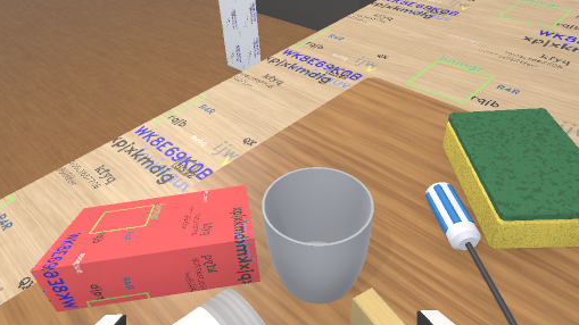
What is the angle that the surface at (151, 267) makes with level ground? About 90°
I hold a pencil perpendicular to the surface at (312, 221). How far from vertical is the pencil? About 80°
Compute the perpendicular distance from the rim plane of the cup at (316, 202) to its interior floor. About 5 cm
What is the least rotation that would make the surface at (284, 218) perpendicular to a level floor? About 6°
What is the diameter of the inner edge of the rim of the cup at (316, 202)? About 5 cm
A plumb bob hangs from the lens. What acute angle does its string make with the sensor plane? About 40°
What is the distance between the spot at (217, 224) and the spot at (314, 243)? About 7 cm
